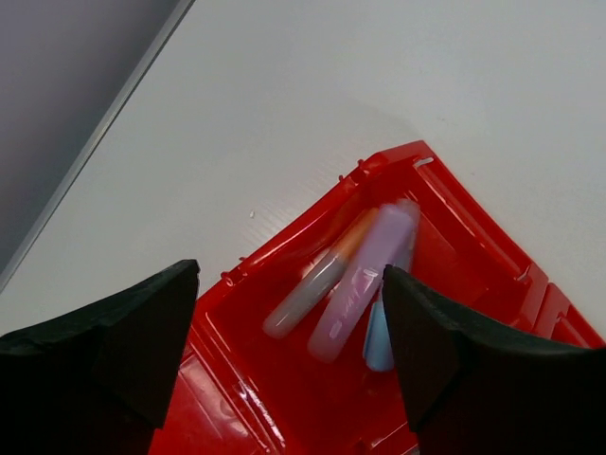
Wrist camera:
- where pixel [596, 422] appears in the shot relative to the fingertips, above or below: below
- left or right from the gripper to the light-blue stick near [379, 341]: right
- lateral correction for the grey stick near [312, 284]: right
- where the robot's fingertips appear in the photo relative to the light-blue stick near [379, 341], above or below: above
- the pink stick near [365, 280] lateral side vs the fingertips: right
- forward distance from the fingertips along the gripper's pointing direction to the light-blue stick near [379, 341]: 2 cm
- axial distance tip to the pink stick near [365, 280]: 5 cm
